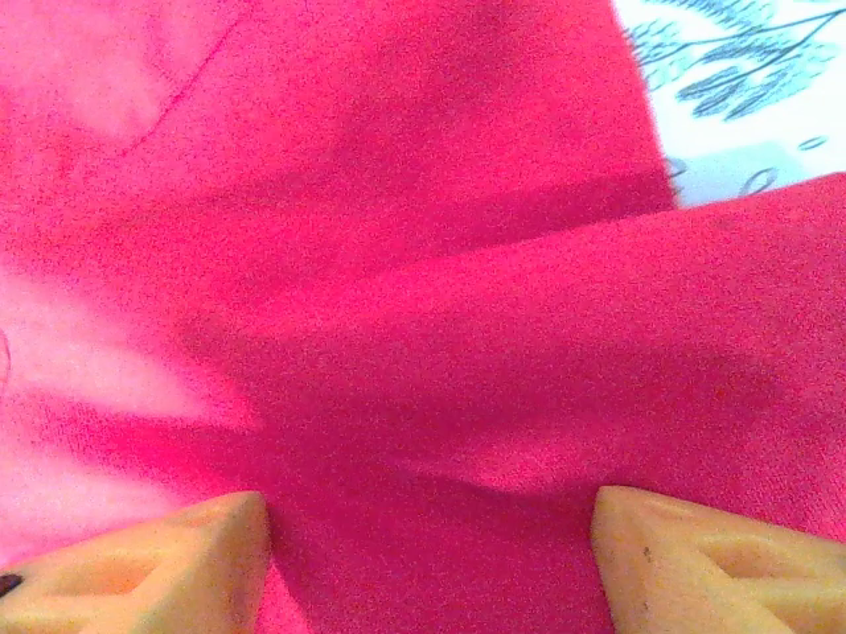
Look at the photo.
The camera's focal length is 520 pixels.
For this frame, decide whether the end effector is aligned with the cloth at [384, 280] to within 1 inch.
no
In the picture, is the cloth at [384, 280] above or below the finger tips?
above
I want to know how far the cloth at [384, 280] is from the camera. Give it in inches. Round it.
4 inches
